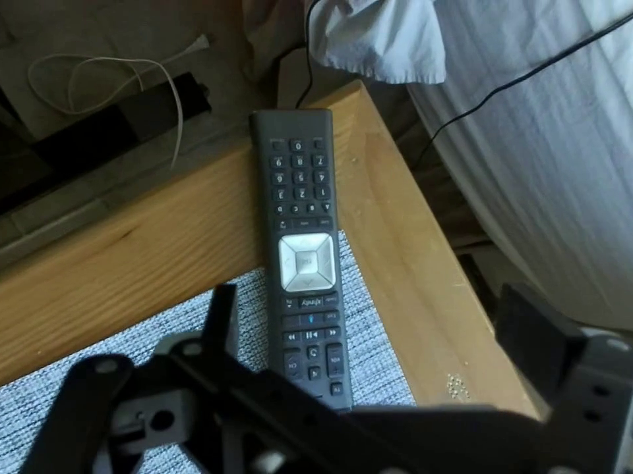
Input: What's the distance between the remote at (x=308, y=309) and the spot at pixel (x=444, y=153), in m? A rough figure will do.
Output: about 0.47 meters
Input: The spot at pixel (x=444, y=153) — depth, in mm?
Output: about 696 millimeters
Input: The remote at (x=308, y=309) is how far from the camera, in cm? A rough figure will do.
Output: about 29 centimeters
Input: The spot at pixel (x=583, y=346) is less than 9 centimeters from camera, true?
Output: no
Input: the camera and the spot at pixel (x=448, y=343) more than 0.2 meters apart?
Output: yes
